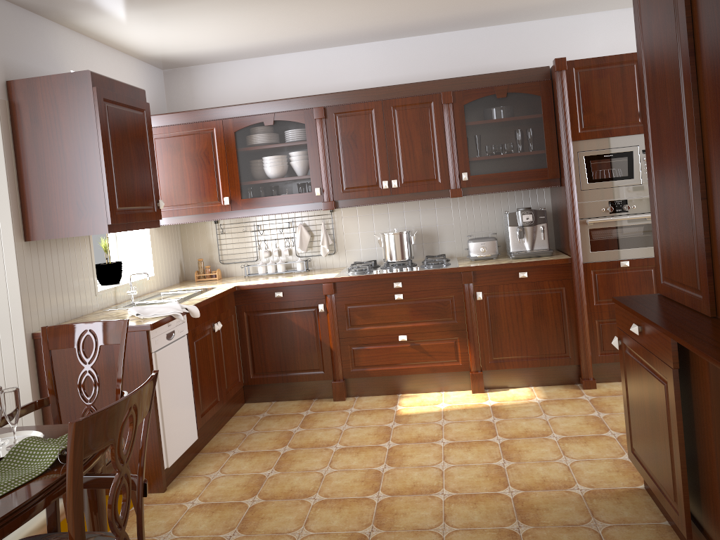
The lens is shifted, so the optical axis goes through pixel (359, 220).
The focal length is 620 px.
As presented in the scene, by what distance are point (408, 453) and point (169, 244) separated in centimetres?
243

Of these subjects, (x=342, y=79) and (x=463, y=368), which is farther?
(x=342, y=79)

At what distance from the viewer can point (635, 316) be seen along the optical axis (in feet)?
7.47

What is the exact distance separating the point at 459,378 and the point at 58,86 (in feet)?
9.42

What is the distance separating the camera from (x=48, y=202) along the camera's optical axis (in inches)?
118

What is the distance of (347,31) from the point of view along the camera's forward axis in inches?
166

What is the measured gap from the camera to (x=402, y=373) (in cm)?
405

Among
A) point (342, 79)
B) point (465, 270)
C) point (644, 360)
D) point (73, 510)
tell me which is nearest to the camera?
point (73, 510)

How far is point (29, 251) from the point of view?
9.99ft

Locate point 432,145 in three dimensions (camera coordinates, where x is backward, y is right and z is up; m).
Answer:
(-4.08, 0.47, 0.49)

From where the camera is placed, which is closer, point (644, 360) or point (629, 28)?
point (644, 360)

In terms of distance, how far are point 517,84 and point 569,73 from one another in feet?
1.07

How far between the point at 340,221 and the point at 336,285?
27.6 inches

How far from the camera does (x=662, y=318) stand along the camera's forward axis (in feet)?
6.84

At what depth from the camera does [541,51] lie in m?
4.41

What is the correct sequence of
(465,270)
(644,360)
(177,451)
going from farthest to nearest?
(465,270) > (177,451) > (644,360)

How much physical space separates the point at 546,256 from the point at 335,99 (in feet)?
5.68

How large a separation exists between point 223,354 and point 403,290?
1201mm

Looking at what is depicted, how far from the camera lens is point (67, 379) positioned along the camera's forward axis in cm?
300

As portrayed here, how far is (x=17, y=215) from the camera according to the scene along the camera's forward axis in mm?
2984

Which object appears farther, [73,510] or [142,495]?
[142,495]

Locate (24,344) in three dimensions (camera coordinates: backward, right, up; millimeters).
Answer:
(-2955, -1593, -589)

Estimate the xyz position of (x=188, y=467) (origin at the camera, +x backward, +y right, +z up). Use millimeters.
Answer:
(-3226, -888, -1285)
